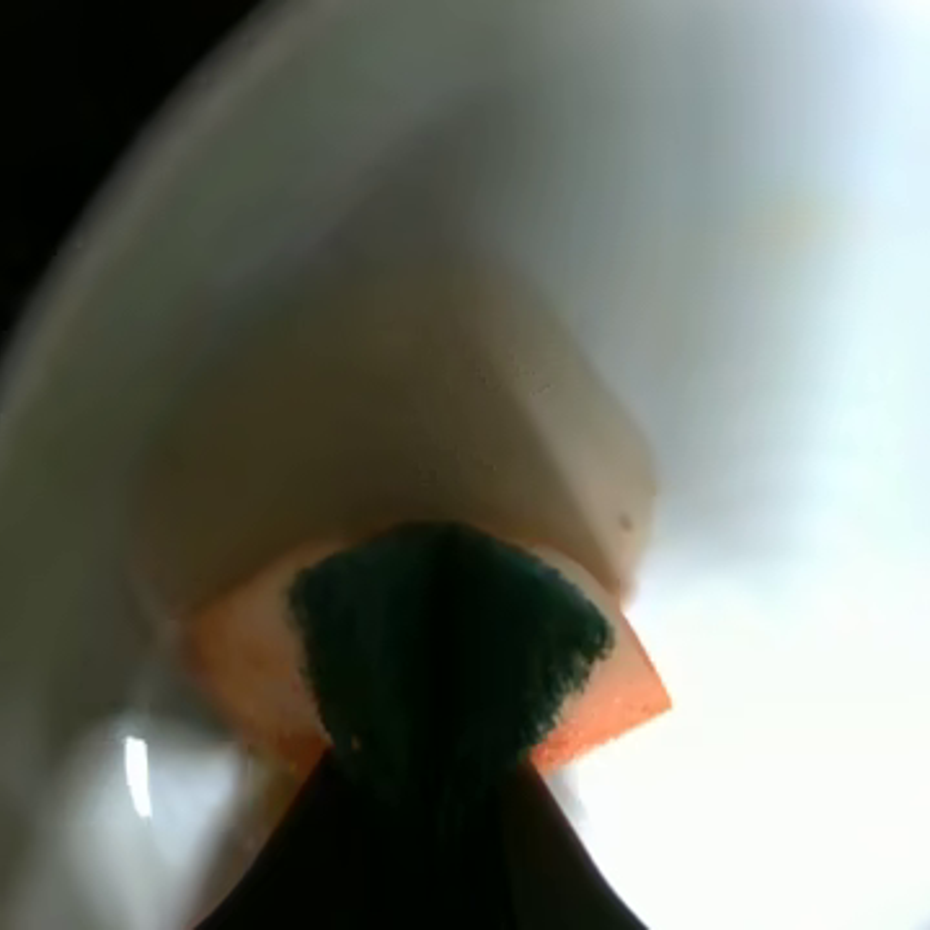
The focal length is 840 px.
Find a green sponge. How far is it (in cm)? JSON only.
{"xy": [455, 636], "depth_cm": 8.8}
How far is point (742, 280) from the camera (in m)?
0.094
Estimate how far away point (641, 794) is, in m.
0.118
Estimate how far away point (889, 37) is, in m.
0.089
